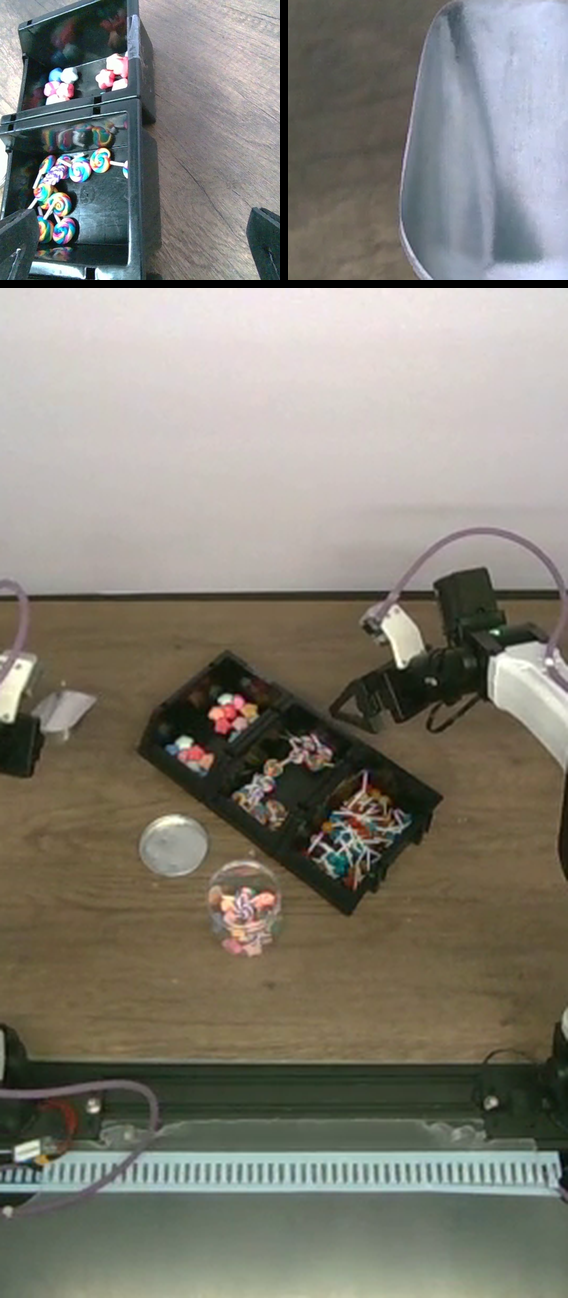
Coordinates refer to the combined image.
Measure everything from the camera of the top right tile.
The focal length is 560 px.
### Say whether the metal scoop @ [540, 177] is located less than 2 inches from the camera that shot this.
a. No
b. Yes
a

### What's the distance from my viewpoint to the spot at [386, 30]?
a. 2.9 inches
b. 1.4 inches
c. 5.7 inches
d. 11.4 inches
d

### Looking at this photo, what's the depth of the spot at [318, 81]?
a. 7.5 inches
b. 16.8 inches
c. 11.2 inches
c

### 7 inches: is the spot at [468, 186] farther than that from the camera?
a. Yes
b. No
b

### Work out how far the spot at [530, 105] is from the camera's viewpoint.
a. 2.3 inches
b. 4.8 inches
b

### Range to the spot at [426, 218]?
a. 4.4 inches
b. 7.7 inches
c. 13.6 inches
a

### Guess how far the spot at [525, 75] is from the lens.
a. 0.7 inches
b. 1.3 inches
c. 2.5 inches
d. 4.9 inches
d

